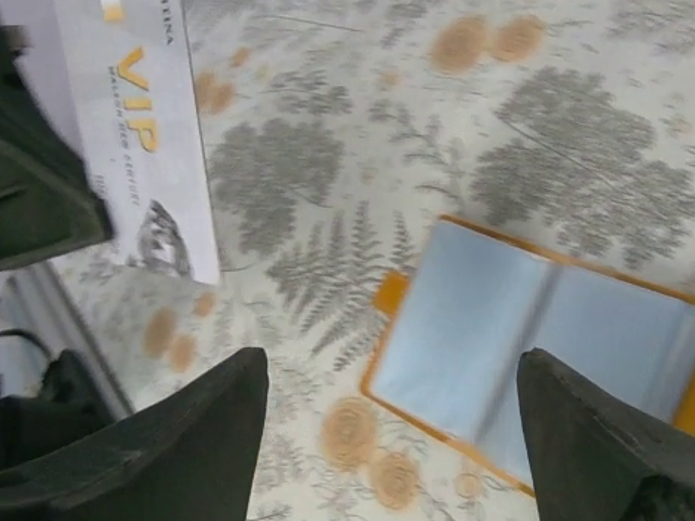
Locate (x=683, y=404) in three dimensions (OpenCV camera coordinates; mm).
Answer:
(131, 56, 239)

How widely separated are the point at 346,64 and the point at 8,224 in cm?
28.7

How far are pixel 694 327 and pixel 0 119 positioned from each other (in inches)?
10.34

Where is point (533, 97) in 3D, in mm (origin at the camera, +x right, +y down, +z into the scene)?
(100, -87, 339)

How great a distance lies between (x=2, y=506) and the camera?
55 millimetres

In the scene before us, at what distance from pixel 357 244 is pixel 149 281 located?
0.728ft

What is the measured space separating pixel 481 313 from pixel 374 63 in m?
0.212

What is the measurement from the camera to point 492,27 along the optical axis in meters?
0.375

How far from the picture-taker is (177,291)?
19.80 inches

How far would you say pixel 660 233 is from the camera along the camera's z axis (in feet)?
0.883

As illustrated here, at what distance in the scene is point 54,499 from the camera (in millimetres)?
64

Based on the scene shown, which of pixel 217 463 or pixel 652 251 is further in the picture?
pixel 652 251

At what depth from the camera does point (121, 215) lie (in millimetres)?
196

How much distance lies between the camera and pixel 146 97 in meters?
0.174

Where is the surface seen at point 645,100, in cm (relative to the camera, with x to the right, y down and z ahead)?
(14.0, -7.6, 29.5)

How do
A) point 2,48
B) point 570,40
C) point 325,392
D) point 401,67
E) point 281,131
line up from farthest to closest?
1. point 281,131
2. point 401,67
3. point 325,392
4. point 570,40
5. point 2,48

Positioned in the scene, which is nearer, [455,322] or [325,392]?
[455,322]

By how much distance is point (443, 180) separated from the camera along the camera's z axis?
361 millimetres

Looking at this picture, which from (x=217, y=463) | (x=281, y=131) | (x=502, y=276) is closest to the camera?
(x=217, y=463)

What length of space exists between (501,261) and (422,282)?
40 millimetres

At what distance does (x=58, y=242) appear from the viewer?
211mm

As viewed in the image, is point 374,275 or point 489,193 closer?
point 489,193

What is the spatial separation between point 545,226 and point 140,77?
8.07 inches
